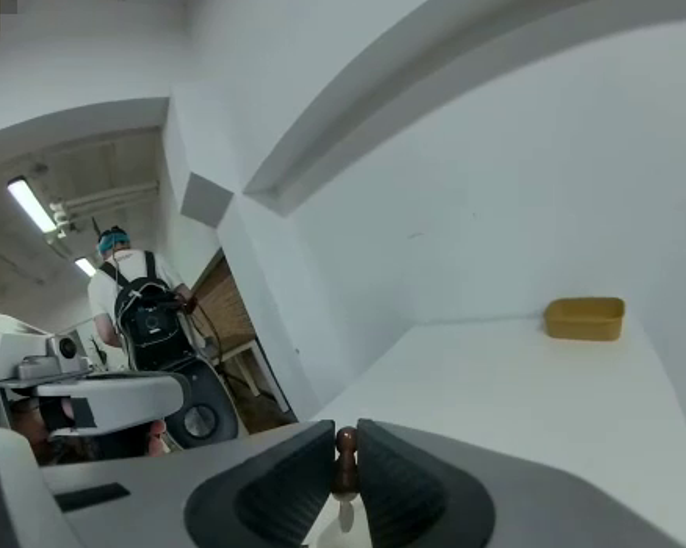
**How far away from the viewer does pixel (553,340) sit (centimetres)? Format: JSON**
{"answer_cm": 38.5}

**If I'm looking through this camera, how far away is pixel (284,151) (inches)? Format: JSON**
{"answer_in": 33.2}

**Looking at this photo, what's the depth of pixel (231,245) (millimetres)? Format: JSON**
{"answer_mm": 1214}

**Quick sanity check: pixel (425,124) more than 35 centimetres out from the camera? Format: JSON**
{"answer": true}

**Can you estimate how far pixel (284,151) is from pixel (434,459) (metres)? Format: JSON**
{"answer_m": 0.977}

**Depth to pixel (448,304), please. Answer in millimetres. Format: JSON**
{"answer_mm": 679}

